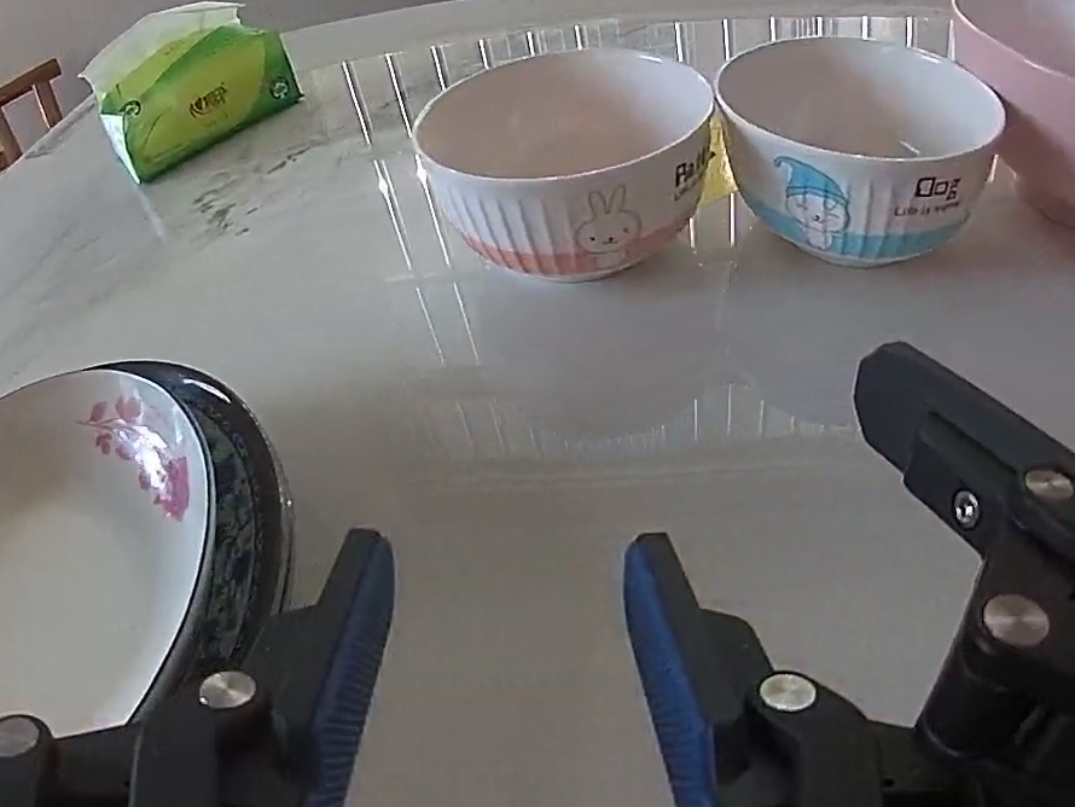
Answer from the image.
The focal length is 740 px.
Moving the white plate at pixel (32, 572) toward the white bowl at pixel (609, 135): is that a move to the left or to the right in this view?
right
For a robot that picked up the green tissue pack, which way would it carry it to reach the white bowl at pixel (609, 135), left or right in the frame?
right
What vertical direction in the picture is the white plate at pixel (32, 572) from the green tissue pack, up or down?
down
In camera depth, does carrying the white plate at pixel (32, 572) to the green tissue pack take it farther from the lens or closer to the lens?
farther
For grasp planning: is the width of the white bowl at pixel (609, 135) more than 0.2 m?
no
Using the white plate at pixel (32, 572) as the anchor, which vertical direction in the image is the white bowl at pixel (609, 135)? Answer up or down.
up
So to get the white plate at pixel (32, 572) to the white bowl at pixel (609, 135), are we moving it closer to the camera or farther from the camera?
farther
